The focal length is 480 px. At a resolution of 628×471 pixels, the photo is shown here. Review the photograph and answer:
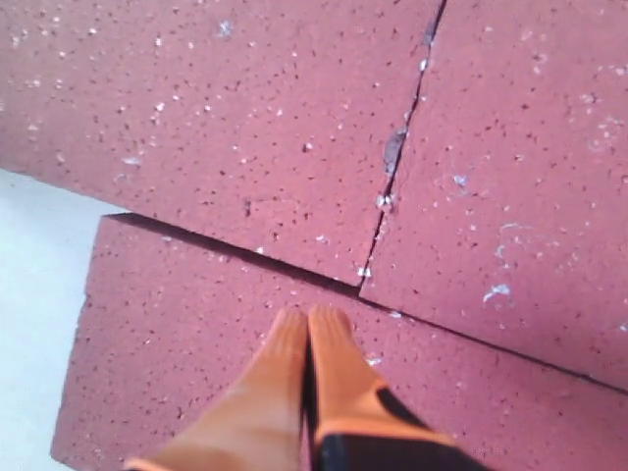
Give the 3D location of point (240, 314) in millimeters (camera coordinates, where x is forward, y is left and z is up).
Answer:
(195, 29, -40)

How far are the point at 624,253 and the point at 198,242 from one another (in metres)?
0.15

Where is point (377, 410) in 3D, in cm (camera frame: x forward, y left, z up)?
(7.4, -1.0, -3.0)

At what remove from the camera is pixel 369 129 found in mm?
176

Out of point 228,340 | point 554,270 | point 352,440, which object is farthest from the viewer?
point 228,340

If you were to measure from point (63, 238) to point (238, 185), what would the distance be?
5.52 inches

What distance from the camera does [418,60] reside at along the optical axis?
169 millimetres

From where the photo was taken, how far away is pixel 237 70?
188mm

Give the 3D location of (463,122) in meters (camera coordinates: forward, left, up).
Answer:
(0.167, -0.052, 0.032)

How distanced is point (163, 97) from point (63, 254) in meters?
0.13

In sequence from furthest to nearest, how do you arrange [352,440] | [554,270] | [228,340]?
[228,340], [554,270], [352,440]

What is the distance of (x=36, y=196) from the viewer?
0.28 m

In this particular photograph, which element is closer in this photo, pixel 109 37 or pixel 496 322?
pixel 496 322

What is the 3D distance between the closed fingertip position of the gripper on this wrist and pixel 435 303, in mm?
70

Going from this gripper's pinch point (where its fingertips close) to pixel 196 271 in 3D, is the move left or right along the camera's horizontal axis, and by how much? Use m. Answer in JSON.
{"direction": "left", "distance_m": 0.047}

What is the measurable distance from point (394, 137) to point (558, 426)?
114 mm

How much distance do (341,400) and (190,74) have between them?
0.505 ft

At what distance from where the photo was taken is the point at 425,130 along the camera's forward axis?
0.17 meters

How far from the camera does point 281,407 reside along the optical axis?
2.93 inches

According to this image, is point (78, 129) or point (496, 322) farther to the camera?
point (78, 129)

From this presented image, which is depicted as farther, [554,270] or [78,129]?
[78,129]

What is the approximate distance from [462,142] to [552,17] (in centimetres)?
4.7

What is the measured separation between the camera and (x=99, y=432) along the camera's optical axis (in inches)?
8.56

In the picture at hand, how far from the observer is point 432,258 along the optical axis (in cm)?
17.4

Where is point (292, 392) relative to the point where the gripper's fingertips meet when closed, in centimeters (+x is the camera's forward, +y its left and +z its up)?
(-4.1, 0.3, 0.3)

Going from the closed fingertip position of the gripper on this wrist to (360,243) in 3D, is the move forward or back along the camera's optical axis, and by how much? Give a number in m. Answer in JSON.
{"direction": "forward", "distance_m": 0.060}

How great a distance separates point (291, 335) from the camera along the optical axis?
9.9cm
